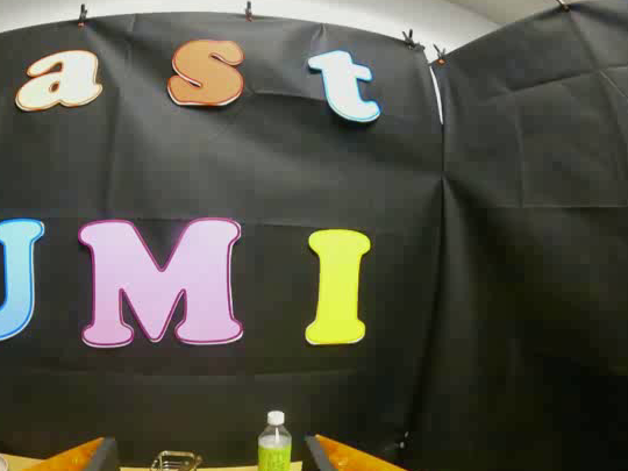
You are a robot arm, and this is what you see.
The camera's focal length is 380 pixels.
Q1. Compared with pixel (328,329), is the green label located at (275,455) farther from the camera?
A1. Nope.

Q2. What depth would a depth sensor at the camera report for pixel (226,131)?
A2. Approx. 847 millimetres.

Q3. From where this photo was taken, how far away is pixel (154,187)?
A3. Approx. 771 millimetres.

